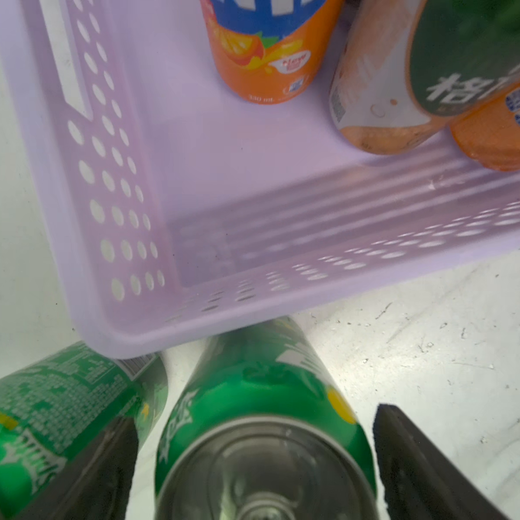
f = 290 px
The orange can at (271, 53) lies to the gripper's right.
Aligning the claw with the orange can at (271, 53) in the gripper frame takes 15 mm to the right and 105 mm up.
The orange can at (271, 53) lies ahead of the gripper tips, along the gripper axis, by 83 mm.
